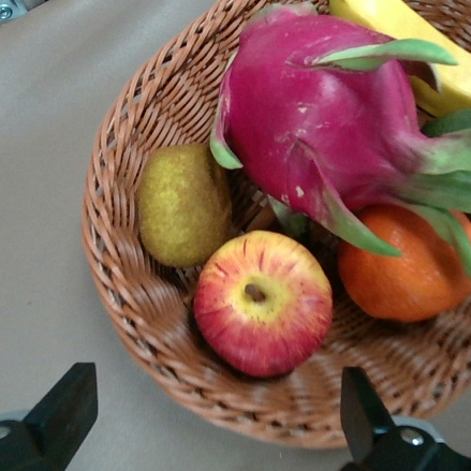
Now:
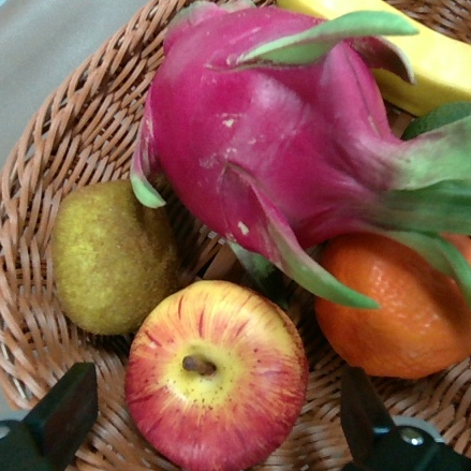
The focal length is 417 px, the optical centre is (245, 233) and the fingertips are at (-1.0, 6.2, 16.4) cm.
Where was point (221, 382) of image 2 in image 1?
[272, 305]
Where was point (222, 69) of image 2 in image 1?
[300, 66]
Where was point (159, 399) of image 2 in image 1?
[225, 314]
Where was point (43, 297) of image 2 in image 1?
[127, 232]
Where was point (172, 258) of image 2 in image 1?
[230, 211]
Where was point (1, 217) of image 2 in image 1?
[100, 162]
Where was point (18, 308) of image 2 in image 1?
[113, 236]
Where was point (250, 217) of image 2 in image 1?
[308, 183]
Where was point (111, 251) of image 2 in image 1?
[191, 199]
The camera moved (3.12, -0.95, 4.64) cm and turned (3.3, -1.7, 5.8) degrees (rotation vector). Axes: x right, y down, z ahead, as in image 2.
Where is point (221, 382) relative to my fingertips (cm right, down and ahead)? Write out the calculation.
Same point in image 1: (272, 305)
Lens distortion: small
Without the rotation = (272, 305) rotated by (-3.3, 1.7, -5.8) degrees = (293, 326)
Disparity in x = 293 - 221 = 72 px
Pixels from centre = 293 - 245 = 48 px
Depth = (focal length · move right - pixels from centre · move ahead) / disparity = (417 · 3.12 - 48 · 4.64) / 72 = (1301.04 - 222.72) / 72 = 1078.32 / 72 = 15.0 cm
Right of the camera = (x - centre x) · depth / focal length = (221 - 245) · 15.0 / 417 = -0.9 cm
Down from the camera = (y - centre y) · depth / focal length = (382 - 233) · 15.0 / 417 = 5.4 cm
Offset = (right, down, depth) - fingertips = (-0.9, 5.4, 15.0) - (-1.0, 6.2, 16.4) = (0.1, -0.8, -1.4) cm
Between the fingers? yes
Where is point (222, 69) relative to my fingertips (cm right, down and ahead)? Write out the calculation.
Same point in image 1: (300, 66)
Lens distortion: small
Without the rotation = (300, 66) rotated by (-3.3, 1.7, -5.8) degrees = (296, 87)
Disparity in x = 296 - 222 = 74 px
Pixels from centre = 296 - 245 = 51 px
Depth = (focal length · move right - pixels from centre · move ahead) / disparity = (417 · 3.12 - 51 · 4.64) / 74 = (1301.04 - 236.64) / 74 = 1064.4 / 74 = 14.4 cm
Right of the camera = (x - centre x) · depth / focal length = (222 - 245) · 14.4 / 417 = -0.8 cm
Down from the camera = (y - centre y) · depth / focal length = (69 - 233) · 14.4 / 417 = -5.7 cm
Offset = (right, down, depth) - fingertips = (-0.8, -5.7, 14.4) - (-1.0, 6.2, 16.4) = (0.2, -11.9, -2.0) cm
Between the fingers? no
